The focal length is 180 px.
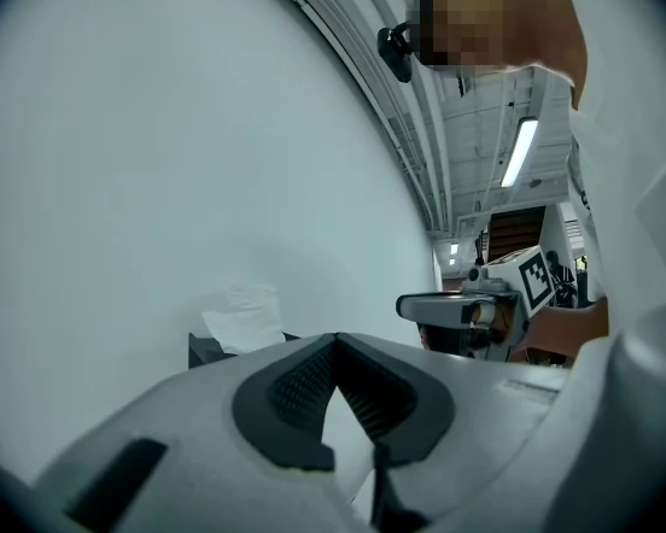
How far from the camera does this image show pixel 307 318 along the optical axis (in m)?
0.465

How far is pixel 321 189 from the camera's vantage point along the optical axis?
0.565m

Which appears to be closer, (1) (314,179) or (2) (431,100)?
(1) (314,179)

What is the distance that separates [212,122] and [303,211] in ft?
1.009

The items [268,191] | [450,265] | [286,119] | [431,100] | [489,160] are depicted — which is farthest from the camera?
[450,265]

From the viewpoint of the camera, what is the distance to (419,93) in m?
1.050

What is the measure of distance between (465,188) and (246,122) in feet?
11.539

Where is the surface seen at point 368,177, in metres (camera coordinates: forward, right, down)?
(0.957, 0.207, -0.505)

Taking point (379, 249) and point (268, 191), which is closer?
point (268, 191)

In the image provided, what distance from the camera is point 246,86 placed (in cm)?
30.7

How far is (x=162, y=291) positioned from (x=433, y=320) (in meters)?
0.346

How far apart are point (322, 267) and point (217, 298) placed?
314 mm

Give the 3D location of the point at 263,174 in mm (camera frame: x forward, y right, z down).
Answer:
(372, -161, -212)

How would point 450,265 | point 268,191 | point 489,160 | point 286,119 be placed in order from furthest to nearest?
1. point 450,265
2. point 489,160
3. point 286,119
4. point 268,191

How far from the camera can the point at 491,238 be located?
11.191ft

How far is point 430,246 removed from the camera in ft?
12.367

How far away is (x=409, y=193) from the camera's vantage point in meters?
2.147

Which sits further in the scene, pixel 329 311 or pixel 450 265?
pixel 450 265

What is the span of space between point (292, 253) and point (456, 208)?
404.9 centimetres

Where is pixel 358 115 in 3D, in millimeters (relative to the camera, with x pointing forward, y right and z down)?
(962, 179, -994)

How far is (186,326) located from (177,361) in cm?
5.7

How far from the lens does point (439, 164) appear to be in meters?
2.010

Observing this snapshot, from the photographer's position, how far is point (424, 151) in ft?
4.835
